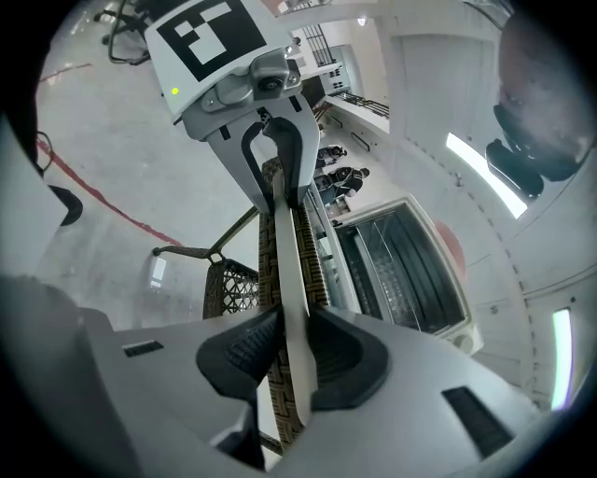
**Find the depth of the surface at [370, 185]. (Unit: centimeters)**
337.0 centimeters

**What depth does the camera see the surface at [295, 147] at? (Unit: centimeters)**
12.5 centimeters

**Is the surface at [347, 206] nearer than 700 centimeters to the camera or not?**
yes

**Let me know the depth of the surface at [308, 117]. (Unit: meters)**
0.110 meters

